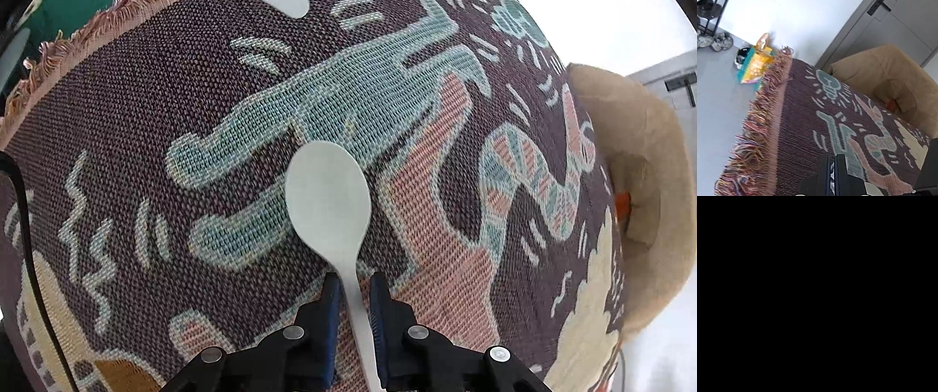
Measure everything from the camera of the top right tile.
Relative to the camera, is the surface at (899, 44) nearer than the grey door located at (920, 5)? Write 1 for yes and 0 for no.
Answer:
0
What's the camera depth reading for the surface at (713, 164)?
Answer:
3 feet.
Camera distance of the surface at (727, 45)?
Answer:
5 feet.
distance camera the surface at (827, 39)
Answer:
6 feet.
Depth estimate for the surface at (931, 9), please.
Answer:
5 feet.
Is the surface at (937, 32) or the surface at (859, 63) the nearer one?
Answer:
The surface at (859, 63).
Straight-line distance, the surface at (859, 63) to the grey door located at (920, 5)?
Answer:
4 feet.
